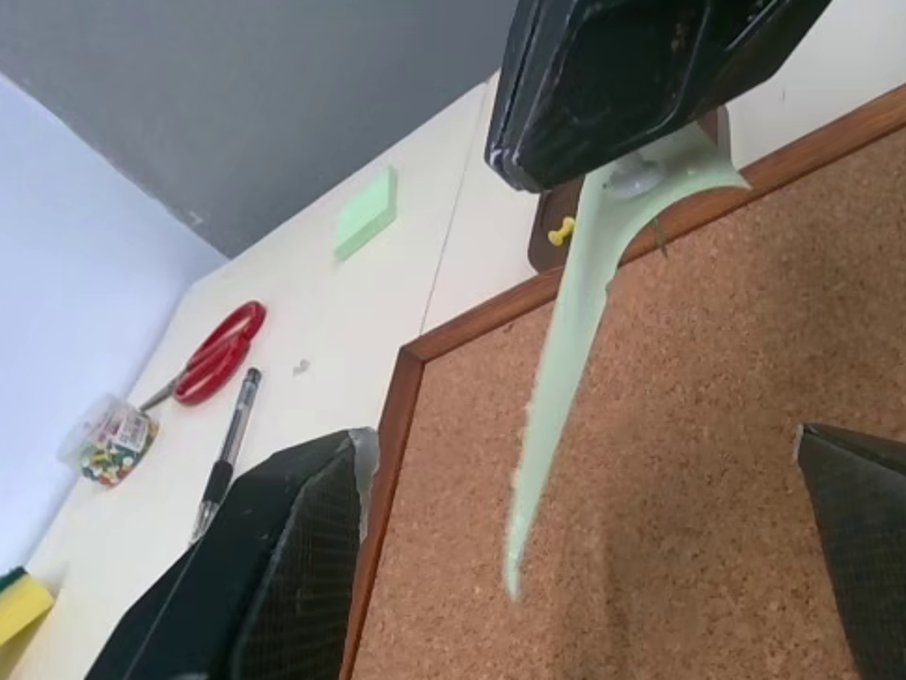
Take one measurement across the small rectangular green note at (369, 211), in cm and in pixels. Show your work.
True size ≈ 6.1 cm
Endpoints: (333, 248), (395, 186)
Size in the image = √((395 − 333)² + (248 − 186)²) = 88 px
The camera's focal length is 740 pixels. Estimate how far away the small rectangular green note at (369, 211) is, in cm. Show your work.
Distance = focal length × true size / size in the image = 740 × 6.1 / 88 = 51.3 cm
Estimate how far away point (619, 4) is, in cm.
7.2
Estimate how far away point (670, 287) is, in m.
0.238
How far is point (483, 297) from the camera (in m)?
0.341
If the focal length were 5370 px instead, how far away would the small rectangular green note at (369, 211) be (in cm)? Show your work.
Distance = focal length × true size / size in the image = 5370 × 6.1 / 88 = 372.2 cm
